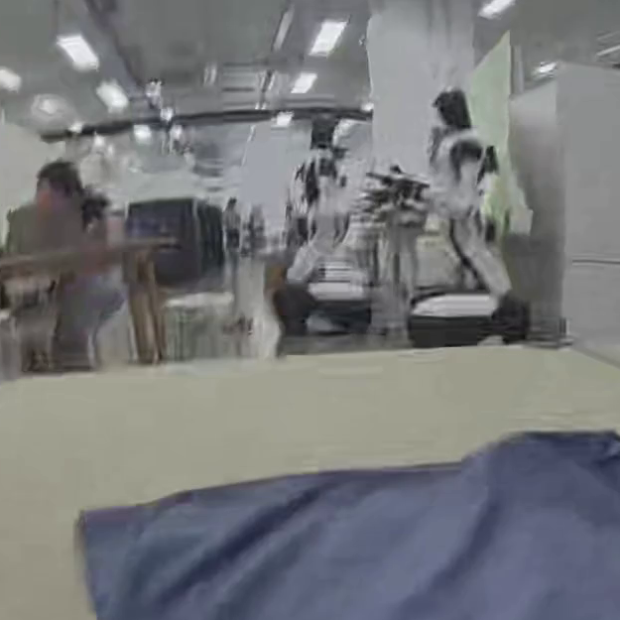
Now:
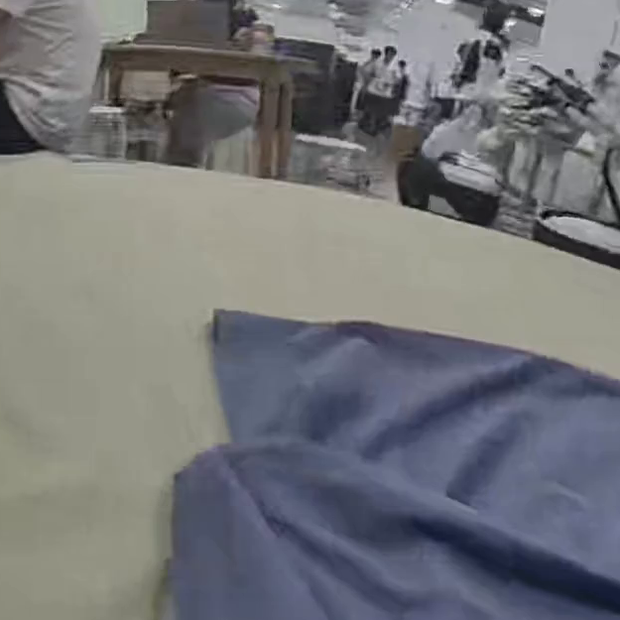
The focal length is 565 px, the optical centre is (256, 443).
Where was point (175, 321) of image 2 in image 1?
[51, 527]
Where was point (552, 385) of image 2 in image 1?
[337, 496]
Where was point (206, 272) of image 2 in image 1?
[75, 478]
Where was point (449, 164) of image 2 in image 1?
[317, 282]
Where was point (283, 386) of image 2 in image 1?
[122, 560]
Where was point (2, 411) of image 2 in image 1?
out of view
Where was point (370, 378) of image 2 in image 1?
[184, 537]
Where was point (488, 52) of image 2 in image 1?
[323, 169]
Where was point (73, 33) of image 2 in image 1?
out of view
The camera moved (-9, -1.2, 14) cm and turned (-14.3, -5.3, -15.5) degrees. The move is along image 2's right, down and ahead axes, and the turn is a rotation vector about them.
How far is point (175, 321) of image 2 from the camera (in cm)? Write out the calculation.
In image 1: (51, 527)
Lens distortion: too large to triangulate
Depth by eye ~ 40.4 cm
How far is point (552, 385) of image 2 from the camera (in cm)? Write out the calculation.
In image 1: (337, 496)
Lens distortion: too large to triangulate
Depth by eye ~ 39.0 cm
